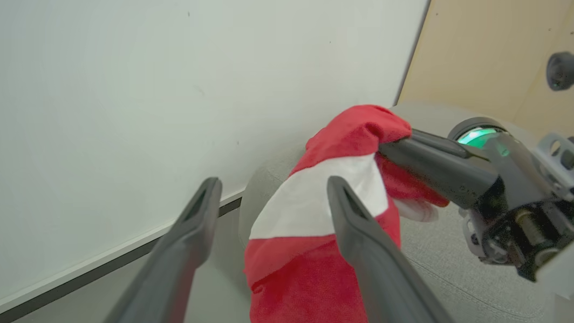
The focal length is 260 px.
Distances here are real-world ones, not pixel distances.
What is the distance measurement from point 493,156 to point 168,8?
1.866ft

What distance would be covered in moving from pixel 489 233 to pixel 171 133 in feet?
1.991

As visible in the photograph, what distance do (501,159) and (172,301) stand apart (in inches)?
7.30

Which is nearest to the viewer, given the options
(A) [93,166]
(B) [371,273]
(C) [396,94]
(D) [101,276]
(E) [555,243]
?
(B) [371,273]

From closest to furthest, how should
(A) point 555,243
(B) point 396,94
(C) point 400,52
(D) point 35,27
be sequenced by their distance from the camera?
(A) point 555,243, (D) point 35,27, (C) point 400,52, (B) point 396,94

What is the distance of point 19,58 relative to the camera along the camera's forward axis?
0.355 m

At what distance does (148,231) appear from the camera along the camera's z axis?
2.172ft

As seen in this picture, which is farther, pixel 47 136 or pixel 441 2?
pixel 441 2

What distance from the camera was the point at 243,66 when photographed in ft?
2.248

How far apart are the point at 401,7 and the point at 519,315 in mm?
1256

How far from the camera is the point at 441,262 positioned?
0.388 m

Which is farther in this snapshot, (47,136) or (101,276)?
(101,276)

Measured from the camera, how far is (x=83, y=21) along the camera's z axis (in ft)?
1.310

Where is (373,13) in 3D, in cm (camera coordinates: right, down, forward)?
(33.7, -58.4, 104.7)

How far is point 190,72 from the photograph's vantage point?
1.905 ft

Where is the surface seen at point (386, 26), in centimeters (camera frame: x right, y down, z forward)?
(43.3, -58.9, 116.7)

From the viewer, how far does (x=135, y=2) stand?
0.445 meters

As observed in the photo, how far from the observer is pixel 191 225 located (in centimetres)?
8.1

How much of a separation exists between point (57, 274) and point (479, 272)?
0.791 meters

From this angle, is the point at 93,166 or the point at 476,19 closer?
the point at 93,166

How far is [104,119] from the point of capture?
48.1 cm

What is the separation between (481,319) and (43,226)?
0.746 meters

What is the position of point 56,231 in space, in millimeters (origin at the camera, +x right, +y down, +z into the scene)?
(-470, 144, 488)
